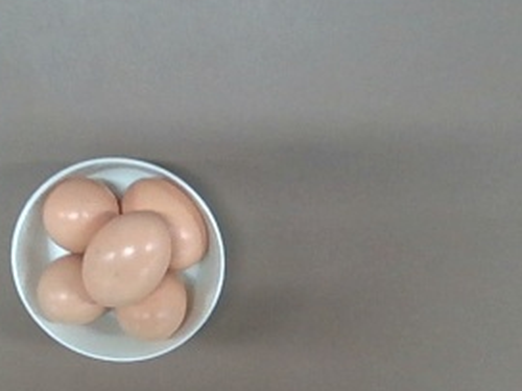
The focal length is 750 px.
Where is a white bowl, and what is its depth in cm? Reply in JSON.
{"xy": [102, 342], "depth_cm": 43.8}
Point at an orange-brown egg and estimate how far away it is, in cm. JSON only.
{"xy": [81, 204], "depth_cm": 40.2}
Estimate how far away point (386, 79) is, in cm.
42.6
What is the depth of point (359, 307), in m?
0.47
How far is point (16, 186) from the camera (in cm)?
45.0
